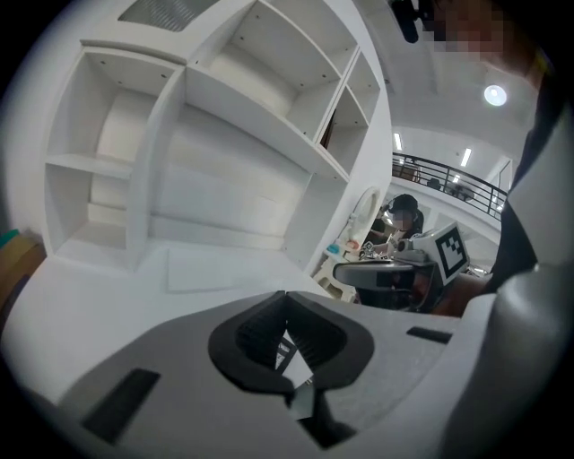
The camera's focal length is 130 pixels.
For this photo, is the spot at (309, 208) or the spot at (347, 189) closer to the camera?
the spot at (347, 189)
In this picture, how far from the camera is the spot at (265, 233) (centimetres)?
roughly 75.2 cm
How far off is the spot at (268, 264) from whoever took this picture (centimetres)?
roughly 62.9 cm
Which is at a greater distance from the camera, the spot at (302, 341) or the spot at (295, 148)?
the spot at (295, 148)
Estimate how far from the lens the spot at (277, 160) is. Answer in centimetres.
roughly 61.5 cm
